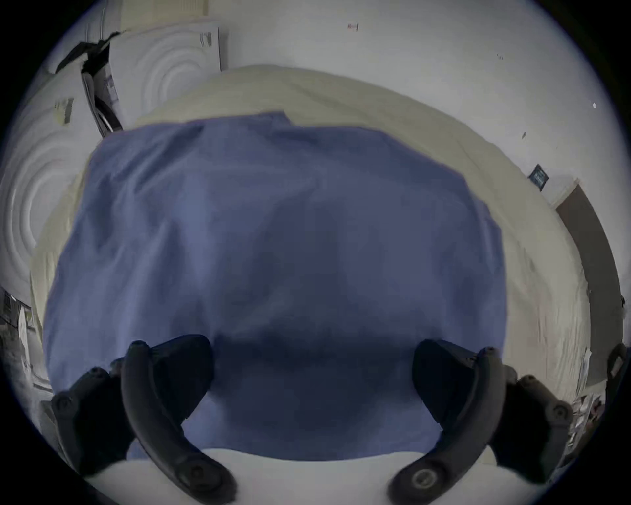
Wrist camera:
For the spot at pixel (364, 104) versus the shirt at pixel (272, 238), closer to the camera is the shirt at pixel (272, 238).
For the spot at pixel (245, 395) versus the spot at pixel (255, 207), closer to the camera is the spot at pixel (245, 395).
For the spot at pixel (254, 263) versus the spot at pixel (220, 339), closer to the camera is the spot at pixel (220, 339).
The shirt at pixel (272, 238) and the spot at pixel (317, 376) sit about 87 millimeters from each other.
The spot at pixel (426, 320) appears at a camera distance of 102 millimeters.
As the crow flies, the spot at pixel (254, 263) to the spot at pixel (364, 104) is 366 millimeters.
